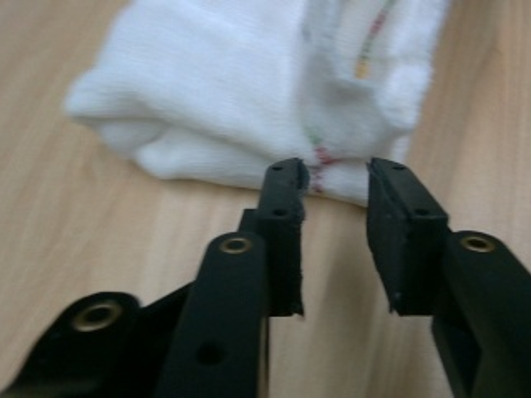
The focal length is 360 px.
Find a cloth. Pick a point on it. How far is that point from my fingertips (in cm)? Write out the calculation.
Where the fingertips would meet: pixel (342, 205), depth ≈ 11.2 cm
Cloth: pixel (231, 87), depth ≈ 12.8 cm
Ahead = object depth − fingertip depth = 12.8 − 11.2 = 1.6 cm
Right of the fingertips ≈ -3.8 cm
Down from the fingertips ≈ -4.2 cm
Total distance = √(ahead² + right² + down²) = √(1.6² + (-3.8)² + (-4.2)²) = 5.9 cm
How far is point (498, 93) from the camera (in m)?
0.145
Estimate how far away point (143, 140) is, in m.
0.141
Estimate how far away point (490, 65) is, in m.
0.151
